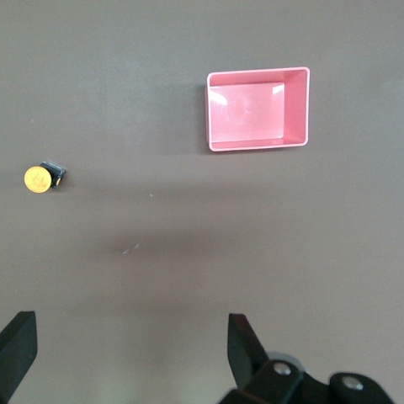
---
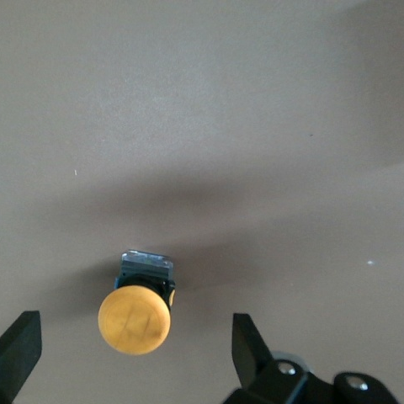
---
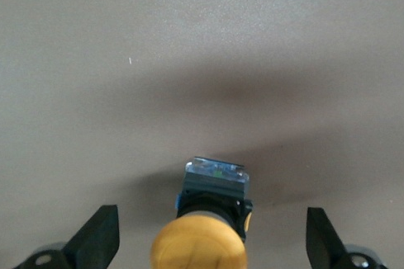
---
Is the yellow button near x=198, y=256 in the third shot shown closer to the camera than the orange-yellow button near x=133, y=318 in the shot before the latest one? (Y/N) Y
